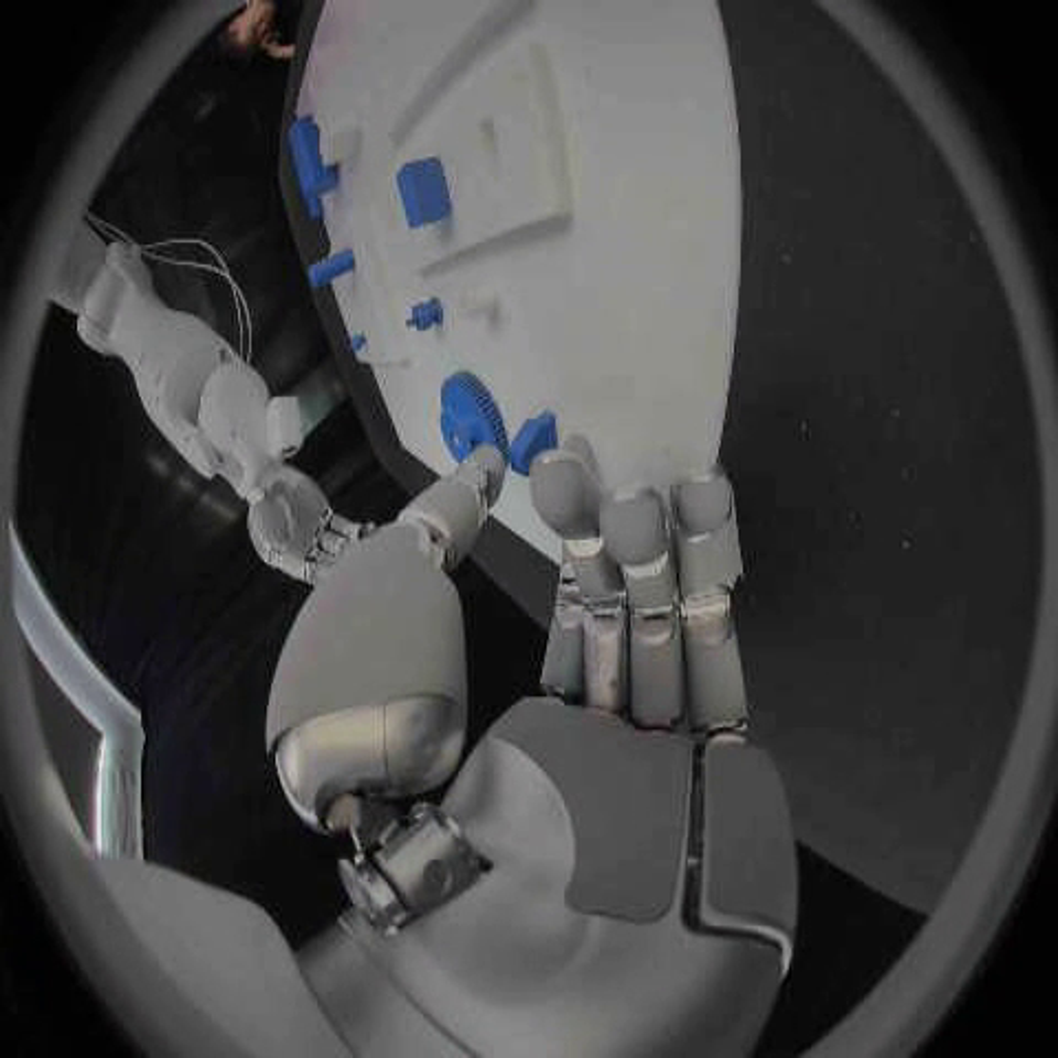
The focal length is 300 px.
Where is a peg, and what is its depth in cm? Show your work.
Pixel: (532, 435)
Edge pixels: (512, 462), (554, 420)
Apparent span = sqrt((554 - 512)^2 + (462 - 420)^2) = 59 px
Physical span ≈ 2.6 cm
Distance = focal length * physical span / apparent span = 300 * 2.6 / 59 = 13.2 cm
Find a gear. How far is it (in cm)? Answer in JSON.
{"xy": [468, 413], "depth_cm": 16.9}
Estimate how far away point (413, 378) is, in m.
0.242
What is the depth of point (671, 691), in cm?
8.2
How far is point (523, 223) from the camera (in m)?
0.084
